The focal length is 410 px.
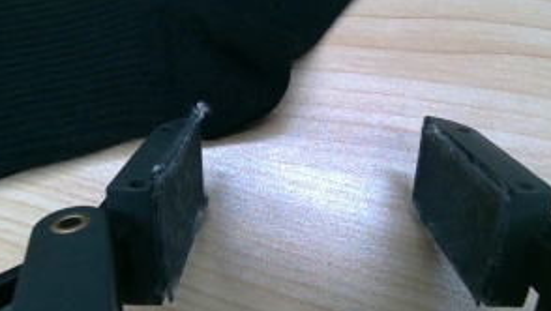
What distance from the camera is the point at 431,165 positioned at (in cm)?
8.7

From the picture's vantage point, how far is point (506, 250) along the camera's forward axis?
68 mm

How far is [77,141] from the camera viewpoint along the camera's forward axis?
0.371ft

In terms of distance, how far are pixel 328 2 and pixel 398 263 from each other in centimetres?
8.7

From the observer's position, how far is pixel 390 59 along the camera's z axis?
12.7cm

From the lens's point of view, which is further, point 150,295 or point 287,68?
point 287,68

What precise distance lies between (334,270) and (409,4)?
0.311 feet

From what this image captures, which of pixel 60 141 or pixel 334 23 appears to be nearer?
pixel 60 141

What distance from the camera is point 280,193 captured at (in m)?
0.108

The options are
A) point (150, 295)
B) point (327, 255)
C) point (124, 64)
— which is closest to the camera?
point (150, 295)

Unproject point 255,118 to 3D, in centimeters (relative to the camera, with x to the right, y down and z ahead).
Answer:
(-0.6, -1.0, 11.5)

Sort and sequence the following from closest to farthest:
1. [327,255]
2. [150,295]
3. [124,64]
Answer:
[150,295] → [327,255] → [124,64]

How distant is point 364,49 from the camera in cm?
12.9

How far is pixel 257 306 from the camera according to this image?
96mm

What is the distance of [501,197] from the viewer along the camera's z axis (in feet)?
0.217

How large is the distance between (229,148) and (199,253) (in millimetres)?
30

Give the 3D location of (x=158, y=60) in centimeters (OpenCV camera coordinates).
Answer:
(-3.5, -2.9, 12.2)

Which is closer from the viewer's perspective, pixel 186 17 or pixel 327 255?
pixel 327 255

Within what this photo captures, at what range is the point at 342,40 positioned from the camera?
131mm

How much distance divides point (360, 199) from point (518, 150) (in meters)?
0.047

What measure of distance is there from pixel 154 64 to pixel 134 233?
7.0 cm

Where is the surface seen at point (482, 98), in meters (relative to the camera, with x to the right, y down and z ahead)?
(0.062, -0.017, 0.120)

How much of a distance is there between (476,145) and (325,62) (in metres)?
0.060
